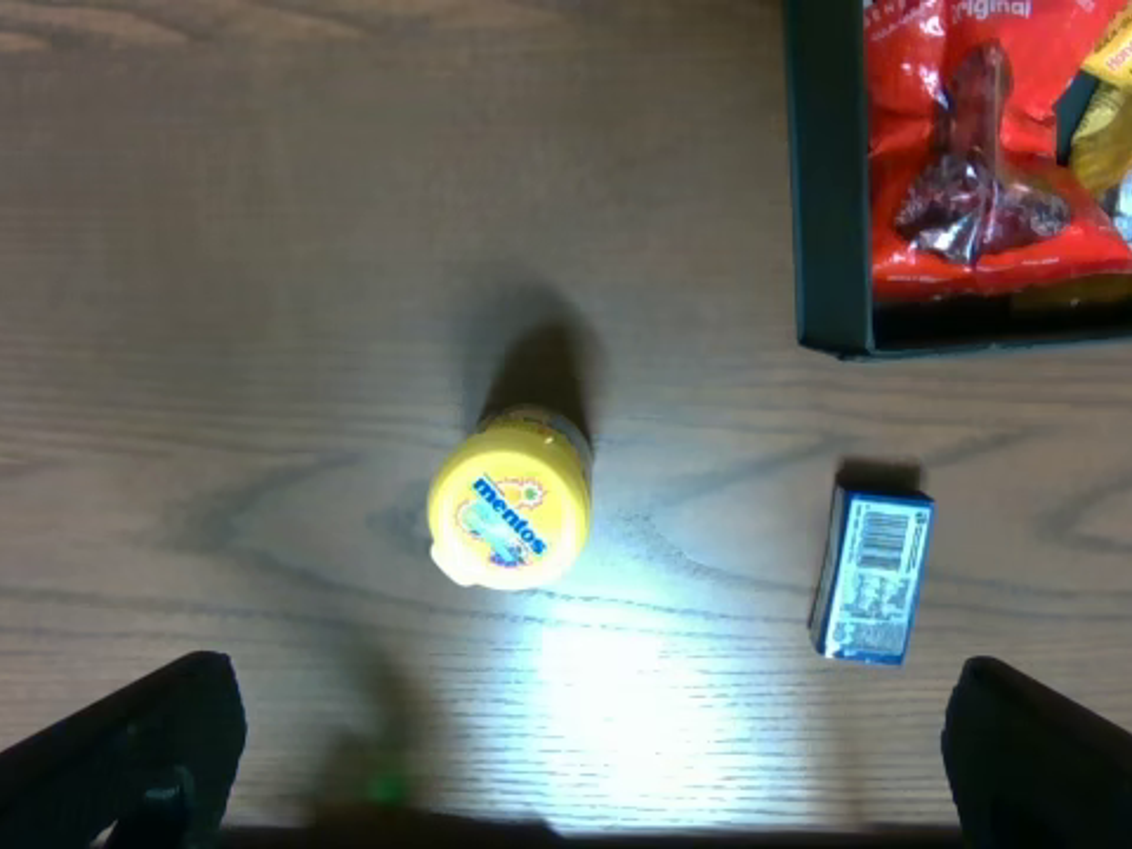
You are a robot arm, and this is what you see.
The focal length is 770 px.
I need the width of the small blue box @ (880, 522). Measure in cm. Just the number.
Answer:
4.0
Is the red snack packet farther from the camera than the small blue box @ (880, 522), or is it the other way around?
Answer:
small blue box
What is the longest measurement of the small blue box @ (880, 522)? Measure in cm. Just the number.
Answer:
7.7
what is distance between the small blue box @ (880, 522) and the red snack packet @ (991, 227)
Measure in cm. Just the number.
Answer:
12.6
